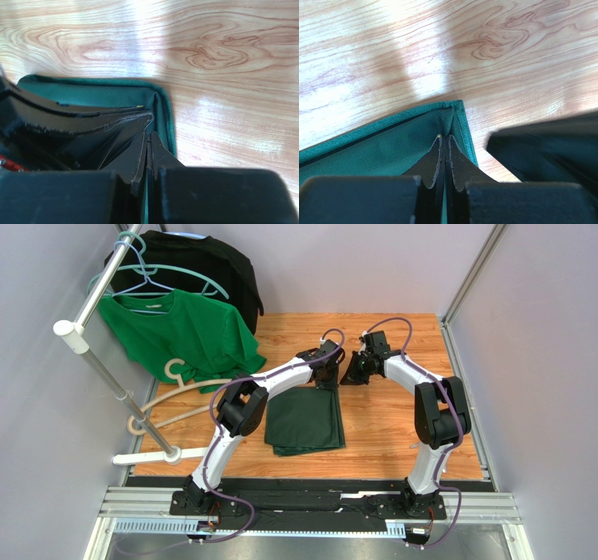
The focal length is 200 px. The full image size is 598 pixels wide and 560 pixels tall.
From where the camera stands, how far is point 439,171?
0.267 feet

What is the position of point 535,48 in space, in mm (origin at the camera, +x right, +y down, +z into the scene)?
(66, -49, 155)

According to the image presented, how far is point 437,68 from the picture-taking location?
140 mm

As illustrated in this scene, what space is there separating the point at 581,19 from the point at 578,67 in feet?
0.126

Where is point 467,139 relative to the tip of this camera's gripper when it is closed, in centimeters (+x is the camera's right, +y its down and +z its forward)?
(1.7, 0.2, 1.7)

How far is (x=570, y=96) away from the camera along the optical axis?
18.3 cm

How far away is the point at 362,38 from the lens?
120 mm

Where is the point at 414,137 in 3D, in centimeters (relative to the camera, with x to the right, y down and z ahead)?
(-2.6, 1.9, 15.1)

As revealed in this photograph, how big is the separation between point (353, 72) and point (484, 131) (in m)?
0.109

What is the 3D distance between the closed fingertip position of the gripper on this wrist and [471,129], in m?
0.028

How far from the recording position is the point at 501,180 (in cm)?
19.8

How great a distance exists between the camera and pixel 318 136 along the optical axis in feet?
0.438

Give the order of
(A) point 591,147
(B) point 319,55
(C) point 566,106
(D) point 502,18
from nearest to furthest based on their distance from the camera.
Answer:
1. (A) point 591,147
2. (B) point 319,55
3. (D) point 502,18
4. (C) point 566,106

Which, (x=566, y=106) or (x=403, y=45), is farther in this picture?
(x=566, y=106)

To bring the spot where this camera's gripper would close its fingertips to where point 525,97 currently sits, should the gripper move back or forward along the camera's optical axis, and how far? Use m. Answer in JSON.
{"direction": "forward", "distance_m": 0.021}

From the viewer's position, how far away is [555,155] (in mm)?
91

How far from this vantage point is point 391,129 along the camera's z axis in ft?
0.475

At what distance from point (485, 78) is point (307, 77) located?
11.7 cm

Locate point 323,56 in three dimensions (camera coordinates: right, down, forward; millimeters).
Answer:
(-74, -33, 118)

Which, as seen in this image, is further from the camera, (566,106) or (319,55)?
(566,106)

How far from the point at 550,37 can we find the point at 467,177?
0.442ft

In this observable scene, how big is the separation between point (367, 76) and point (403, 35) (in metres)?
0.034

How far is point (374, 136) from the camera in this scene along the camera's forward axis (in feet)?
0.470

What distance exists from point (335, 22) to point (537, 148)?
0.419ft

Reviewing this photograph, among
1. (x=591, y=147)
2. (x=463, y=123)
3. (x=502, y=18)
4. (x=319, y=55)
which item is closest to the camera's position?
(x=591, y=147)

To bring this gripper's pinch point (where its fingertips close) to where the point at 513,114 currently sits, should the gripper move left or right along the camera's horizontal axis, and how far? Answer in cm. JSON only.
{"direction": "right", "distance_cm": 5.8}
